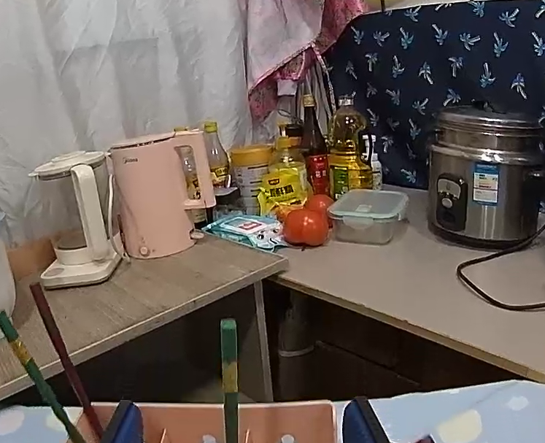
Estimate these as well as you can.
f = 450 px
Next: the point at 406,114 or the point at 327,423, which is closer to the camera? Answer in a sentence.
The point at 406,114 and the point at 327,423 differ in depth, and the closer of them is the point at 327,423.

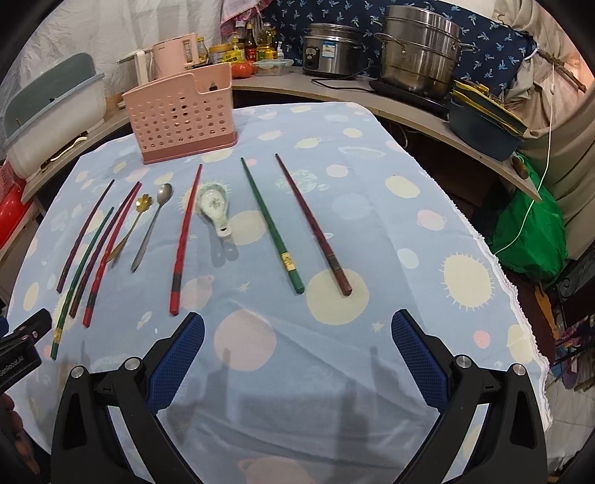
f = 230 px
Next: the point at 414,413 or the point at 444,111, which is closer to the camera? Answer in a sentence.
The point at 414,413 and the point at 444,111 differ in depth, and the closer of them is the point at 414,413.

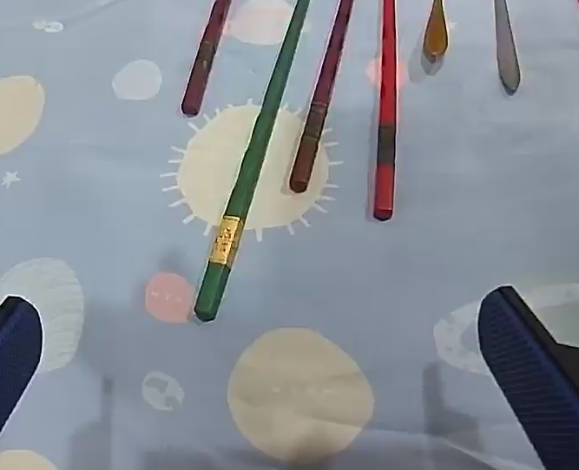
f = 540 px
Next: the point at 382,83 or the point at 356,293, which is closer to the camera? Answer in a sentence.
The point at 382,83 and the point at 356,293 differ in depth, and the closer of them is the point at 356,293.

